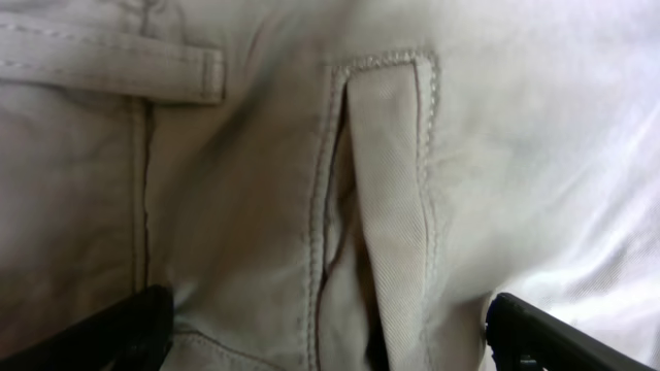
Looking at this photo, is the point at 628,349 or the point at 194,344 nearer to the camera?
the point at 194,344

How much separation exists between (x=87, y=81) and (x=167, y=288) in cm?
5.8

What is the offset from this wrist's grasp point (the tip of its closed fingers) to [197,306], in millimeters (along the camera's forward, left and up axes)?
(-1, 37, 0)

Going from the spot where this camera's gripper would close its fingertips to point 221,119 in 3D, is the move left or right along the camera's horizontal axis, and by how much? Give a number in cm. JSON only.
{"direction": "left", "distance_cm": 2.9}

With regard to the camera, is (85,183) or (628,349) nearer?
(85,183)

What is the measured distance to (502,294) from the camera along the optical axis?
0.300ft

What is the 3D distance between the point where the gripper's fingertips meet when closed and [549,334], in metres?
0.053

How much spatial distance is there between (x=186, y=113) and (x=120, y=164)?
0.87 inches

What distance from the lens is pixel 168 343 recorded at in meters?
0.095

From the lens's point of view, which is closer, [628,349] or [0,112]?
[0,112]

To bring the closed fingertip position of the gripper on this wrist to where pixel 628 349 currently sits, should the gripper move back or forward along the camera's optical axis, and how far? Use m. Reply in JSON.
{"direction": "forward", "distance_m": 0.029}

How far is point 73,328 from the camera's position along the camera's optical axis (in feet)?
0.215

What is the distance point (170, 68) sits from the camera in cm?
8.6

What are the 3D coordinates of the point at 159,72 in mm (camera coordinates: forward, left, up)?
(85, 44, 29)

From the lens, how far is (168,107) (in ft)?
0.298

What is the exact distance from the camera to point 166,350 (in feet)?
0.309

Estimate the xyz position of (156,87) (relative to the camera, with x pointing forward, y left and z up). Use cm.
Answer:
(8.5, 4.5, 2.6)

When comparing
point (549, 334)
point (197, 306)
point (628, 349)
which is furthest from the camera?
point (628, 349)

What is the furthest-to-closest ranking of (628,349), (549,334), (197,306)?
(628,349), (197,306), (549,334)

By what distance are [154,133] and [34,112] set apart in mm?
28

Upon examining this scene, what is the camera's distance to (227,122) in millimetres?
91

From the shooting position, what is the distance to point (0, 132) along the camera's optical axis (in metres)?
0.081

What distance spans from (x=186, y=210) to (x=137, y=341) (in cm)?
3.4

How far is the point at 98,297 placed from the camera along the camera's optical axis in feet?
0.300

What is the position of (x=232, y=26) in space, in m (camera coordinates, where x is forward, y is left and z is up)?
(0.089, 0.026, 0.043)

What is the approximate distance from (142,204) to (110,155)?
0.61 inches
